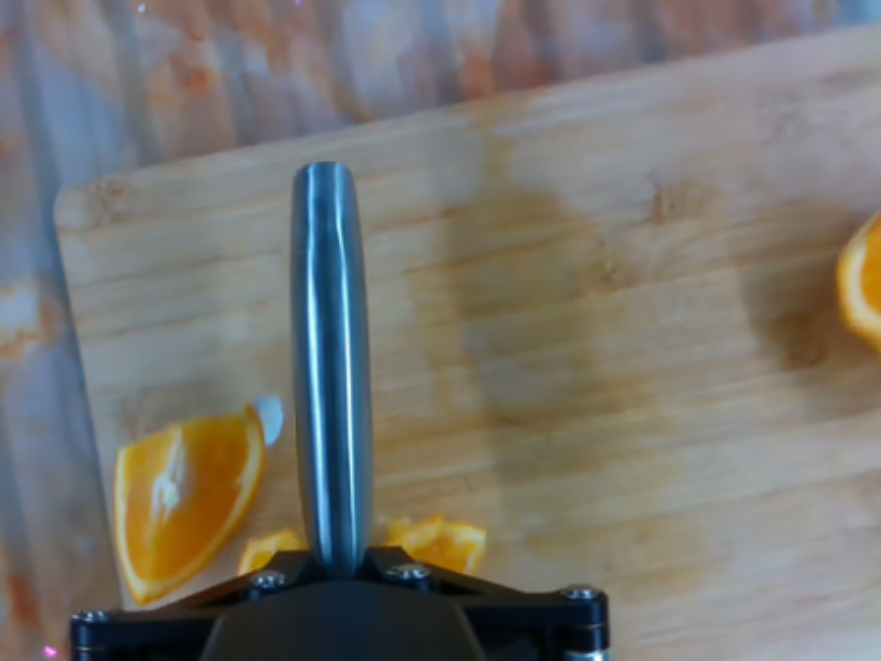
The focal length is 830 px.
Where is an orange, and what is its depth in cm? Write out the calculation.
Position in the image: (189, 500)
Edge pixels: (114, 525), (258, 489)
Size in pixels = sqrt((258 - 114)^2 + (525 - 489)^2) = 148 px
Actual size: about 4.9 cm
Depth = focal length * actual size / size in pixels = 830 * 4.9 / 148 = 27.5 cm
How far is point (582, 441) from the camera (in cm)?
30.2
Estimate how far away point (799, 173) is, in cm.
30.5
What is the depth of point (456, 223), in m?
0.306
